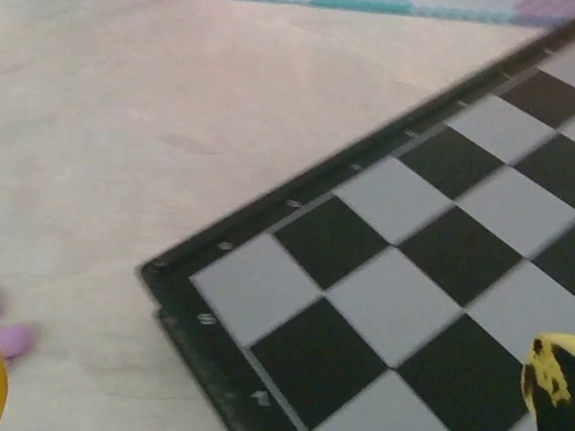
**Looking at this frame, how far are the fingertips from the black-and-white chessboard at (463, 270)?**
My estimate: 15.8 centimeters.

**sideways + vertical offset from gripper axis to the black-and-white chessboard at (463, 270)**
It's 8.7 centimeters right and 6.6 centimeters down.

